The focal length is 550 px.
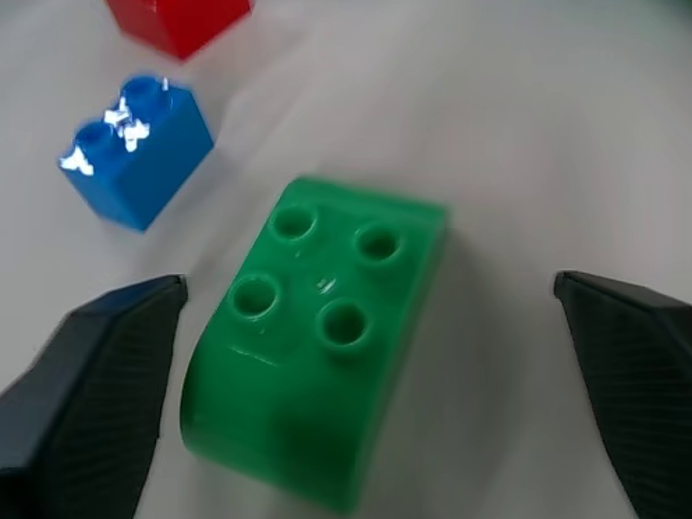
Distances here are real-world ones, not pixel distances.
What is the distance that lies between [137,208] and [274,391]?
0.066 m

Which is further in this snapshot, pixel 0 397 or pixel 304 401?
pixel 304 401

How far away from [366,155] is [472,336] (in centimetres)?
5.6

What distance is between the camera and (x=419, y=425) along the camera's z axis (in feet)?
0.324

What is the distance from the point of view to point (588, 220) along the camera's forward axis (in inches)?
4.66

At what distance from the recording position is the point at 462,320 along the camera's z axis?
108mm

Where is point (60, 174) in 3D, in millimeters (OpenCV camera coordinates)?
(-79, -24, 151)

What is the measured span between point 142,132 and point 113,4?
7.1 centimetres

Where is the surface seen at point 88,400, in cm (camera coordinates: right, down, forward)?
(-3.0, 1.6, 6.3)

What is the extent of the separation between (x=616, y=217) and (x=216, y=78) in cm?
11.8

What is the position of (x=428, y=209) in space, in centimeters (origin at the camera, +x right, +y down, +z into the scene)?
(1.6, -1.0, 10.9)

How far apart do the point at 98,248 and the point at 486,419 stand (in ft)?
0.324

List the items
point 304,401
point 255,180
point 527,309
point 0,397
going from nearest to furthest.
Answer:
point 0,397 < point 304,401 < point 527,309 < point 255,180

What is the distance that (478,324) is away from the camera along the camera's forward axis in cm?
10.7

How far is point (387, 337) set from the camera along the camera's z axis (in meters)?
0.091

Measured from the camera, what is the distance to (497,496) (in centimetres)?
9.1

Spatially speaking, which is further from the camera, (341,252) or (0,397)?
(341,252)

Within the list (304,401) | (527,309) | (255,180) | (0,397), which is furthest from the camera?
(255,180)

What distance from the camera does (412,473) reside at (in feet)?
0.311

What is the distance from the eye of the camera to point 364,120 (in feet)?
0.481

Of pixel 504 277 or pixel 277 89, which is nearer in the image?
pixel 504 277

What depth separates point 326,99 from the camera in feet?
0.504

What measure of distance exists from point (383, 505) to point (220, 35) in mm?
149
